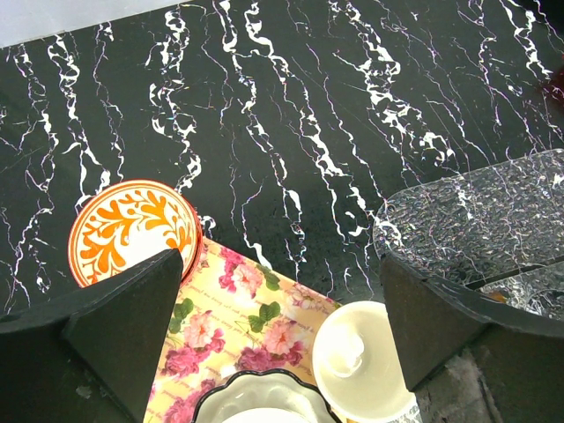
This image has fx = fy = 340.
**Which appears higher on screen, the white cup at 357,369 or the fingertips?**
the fingertips

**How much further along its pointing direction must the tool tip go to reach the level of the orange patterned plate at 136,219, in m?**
0.139 m

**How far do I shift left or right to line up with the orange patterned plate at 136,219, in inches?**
left by 5.8 in

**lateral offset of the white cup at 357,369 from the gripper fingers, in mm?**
right by 65 mm

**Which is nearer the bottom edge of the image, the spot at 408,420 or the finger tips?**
the spot at 408,420

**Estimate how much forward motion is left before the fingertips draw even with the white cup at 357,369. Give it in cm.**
0.6 cm

